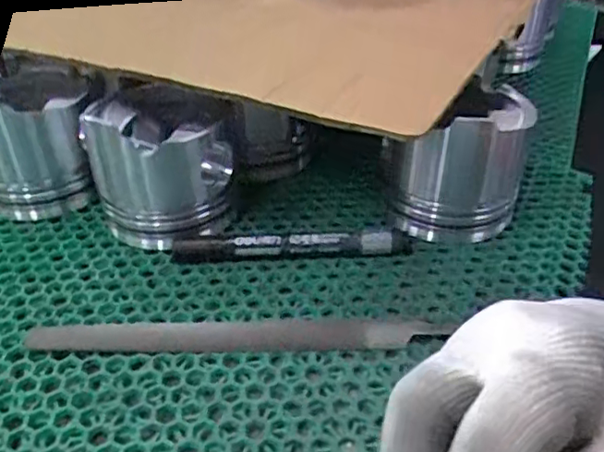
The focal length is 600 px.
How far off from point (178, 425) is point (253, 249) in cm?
11.7

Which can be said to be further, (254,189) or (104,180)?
(254,189)

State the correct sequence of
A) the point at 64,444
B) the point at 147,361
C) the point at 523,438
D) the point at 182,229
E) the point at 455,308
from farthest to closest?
the point at 182,229, the point at 455,308, the point at 147,361, the point at 64,444, the point at 523,438

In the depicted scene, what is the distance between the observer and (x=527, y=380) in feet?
0.522

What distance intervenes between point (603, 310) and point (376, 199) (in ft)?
0.706

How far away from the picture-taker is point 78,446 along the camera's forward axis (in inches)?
10.60

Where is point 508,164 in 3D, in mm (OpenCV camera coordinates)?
(123, -37, 355)

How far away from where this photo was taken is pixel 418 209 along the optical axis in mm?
374

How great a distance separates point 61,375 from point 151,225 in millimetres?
110

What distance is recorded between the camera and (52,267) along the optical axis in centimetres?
36.6

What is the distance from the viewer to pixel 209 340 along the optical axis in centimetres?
31.5

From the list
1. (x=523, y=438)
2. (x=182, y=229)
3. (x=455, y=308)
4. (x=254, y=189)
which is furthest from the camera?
(x=254, y=189)

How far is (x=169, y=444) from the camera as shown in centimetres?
27.0

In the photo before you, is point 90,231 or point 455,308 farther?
point 90,231

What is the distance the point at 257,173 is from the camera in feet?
1.399

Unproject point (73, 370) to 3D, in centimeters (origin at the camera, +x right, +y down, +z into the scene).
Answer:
(-11.6, 7.4, 30.3)

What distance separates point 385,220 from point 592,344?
0.745 feet

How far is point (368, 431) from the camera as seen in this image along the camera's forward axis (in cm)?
27.8

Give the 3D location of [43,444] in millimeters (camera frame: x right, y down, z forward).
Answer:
(-117, 99, 271)

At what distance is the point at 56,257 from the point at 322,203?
177 millimetres

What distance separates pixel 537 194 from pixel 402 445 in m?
0.300

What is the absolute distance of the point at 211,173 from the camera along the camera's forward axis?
1.226 feet

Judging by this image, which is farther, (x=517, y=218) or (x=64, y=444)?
(x=517, y=218)
